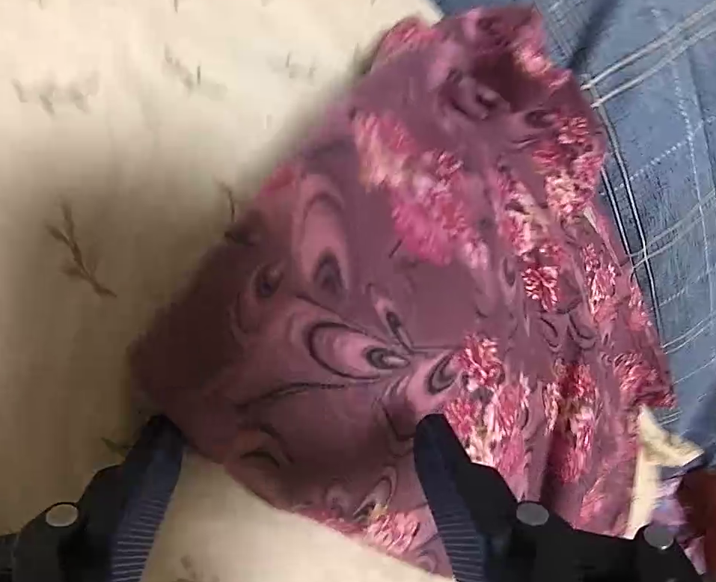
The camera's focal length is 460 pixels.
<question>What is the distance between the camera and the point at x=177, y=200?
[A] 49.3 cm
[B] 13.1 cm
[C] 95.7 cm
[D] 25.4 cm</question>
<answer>[B] 13.1 cm</answer>
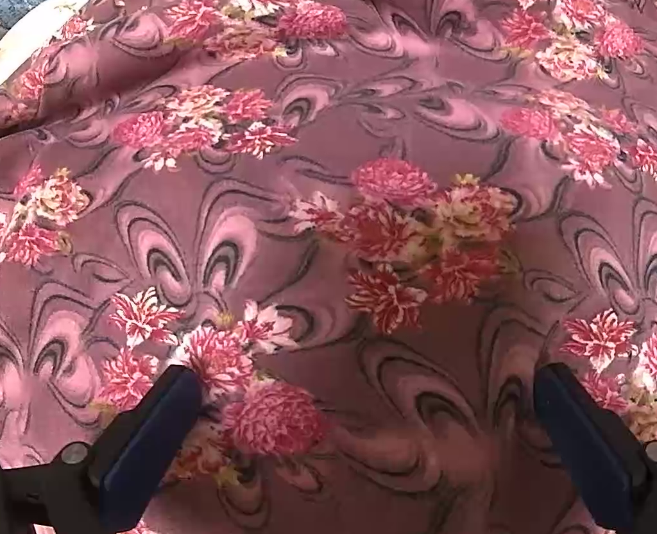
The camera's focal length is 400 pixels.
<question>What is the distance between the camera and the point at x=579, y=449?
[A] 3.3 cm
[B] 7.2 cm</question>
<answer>[B] 7.2 cm</answer>
